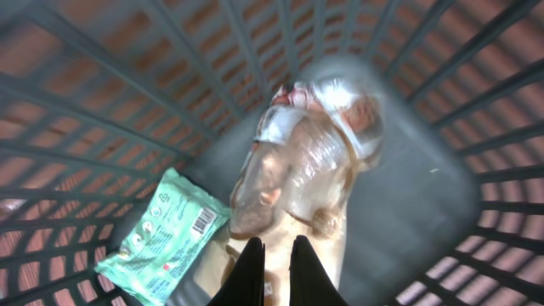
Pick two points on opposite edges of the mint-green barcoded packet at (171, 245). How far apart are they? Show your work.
Actual size ≈ 6.8 cm
Edge pixels: (139, 222), (192, 261)
Apparent size = √((192 − 139)² + (261 − 222)²) = 66 px
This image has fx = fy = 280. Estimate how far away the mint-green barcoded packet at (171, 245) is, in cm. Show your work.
Distance from the camera = focal length × actual size / apparent size = 280 × 6.8 / 66 = 28.8 cm
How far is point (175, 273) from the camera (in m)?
0.275
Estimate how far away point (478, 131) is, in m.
0.229
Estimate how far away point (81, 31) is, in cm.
12.5
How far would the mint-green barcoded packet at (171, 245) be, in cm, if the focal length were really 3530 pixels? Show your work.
Distance from the camera = focal length × actual size / apparent size = 3530 × 6.8 / 66 = 363.7 cm
